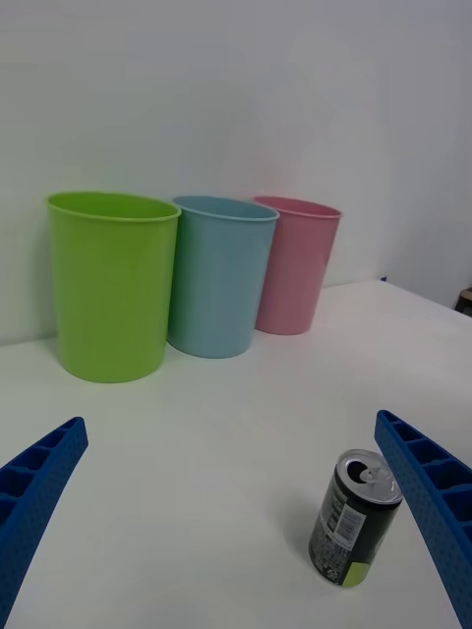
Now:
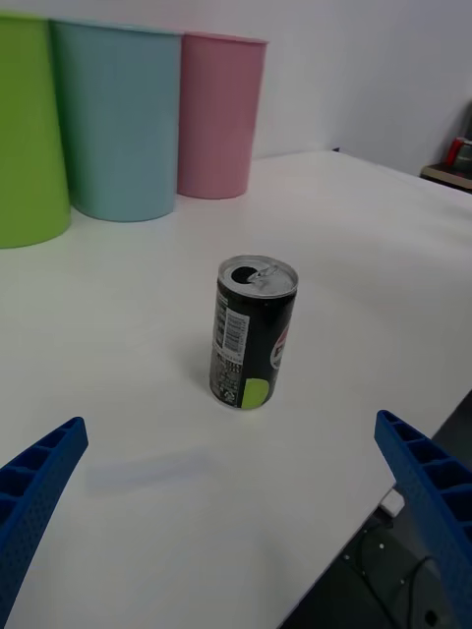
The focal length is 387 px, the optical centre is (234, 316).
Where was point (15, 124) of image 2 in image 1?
[146, 290]
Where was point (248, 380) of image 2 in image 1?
[353, 564]
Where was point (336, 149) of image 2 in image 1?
[384, 279]
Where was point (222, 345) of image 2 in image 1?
[334, 531]
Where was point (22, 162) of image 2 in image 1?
[144, 317]
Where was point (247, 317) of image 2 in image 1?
[363, 516]
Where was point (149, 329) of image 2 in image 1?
[248, 485]
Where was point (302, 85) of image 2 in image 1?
[359, 230]
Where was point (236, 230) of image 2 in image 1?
[308, 372]
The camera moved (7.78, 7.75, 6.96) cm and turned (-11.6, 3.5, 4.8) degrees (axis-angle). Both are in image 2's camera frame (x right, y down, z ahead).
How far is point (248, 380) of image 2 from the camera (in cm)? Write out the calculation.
In image 1: (353, 564)
Lens distortion: small
Corrected for the turn = (353, 564) rotated by (11.6, -3.5, -4.8) degrees = (333, 454)
Disparity in x = 333 - 248 = 85 px
Pixels from centre = 333 - 234 = 99 px
Depth = (focal length * move right - pixels from centre * move ahead) / disparity = (387 * 7.78 - 99 * 6.96) / 85 = (3010.86 - 689.04) / 85 = 2321.82 / 85 = 27.3 cm
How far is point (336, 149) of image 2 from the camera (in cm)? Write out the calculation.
In image 1: (384, 279)
Lens distortion: small
Corrected for the turn = (384, 279) rotated by (11.6, -3.5, -4.8) degrees = (356, 187)
Disparity in y = 187 - 149 = 38 px
Pixels from centre = 187 - 316 = -129 px
Depth = (focal length * move down - pixels from centre * move ahead) / disparity = (387 * 7.75 - (-129) * 6.96) / 38 = (2999.25 - (-897.84)) / 38 = 3897.09 / 38 = 102.6 cm
